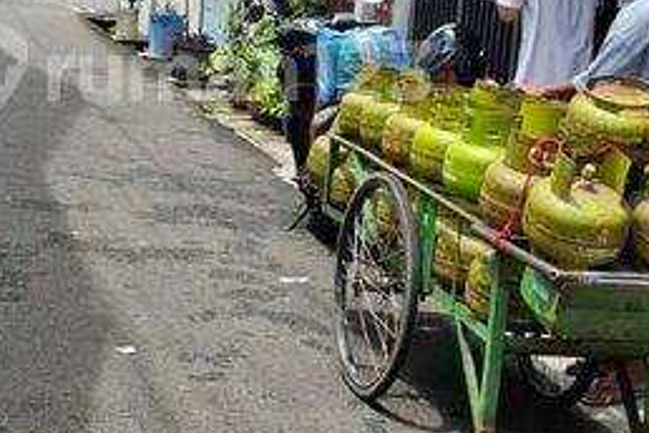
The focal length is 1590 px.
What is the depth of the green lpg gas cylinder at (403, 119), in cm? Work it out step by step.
Edge pixels: (420, 74), (391, 162)
Physical span ~ 37.1 cm
Apparent span = sqrt((420 - 391)**2 + (162 - 74)**2) = 93 px
Distance = focal length * physical span / apparent span = 1590 * 37.1 / 93 = 634.3 cm
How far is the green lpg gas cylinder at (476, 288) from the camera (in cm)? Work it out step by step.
Edge pixels: (482, 244), (476, 320)
Physical span ~ 25.5 cm
Apparent span = sqrt((482 - 476)**2 + (320 - 244)**2) = 76 px
Distance = focal length * physical span / apparent span = 1590 * 25.5 / 76 = 533.5 cm
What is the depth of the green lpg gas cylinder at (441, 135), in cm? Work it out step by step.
Edge pixels: (455, 88), (417, 177)
Physical span ~ 37.1 cm
Apparent span = sqrt((455 - 417)**2 + (177 - 88)**2) = 97 px
Distance = focal length * physical span / apparent span = 1590 * 37.1 / 97 = 608.1 cm
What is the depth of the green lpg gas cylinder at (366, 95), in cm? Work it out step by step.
Edge pixels: (393, 67), (360, 142)
Physical span ~ 36.7 cm
Apparent span = sqrt((393 - 360)**2 + (142 - 67)**2) = 82 px
Distance = focal length * physical span / apparent span = 1590 * 36.7 / 82 = 711.6 cm
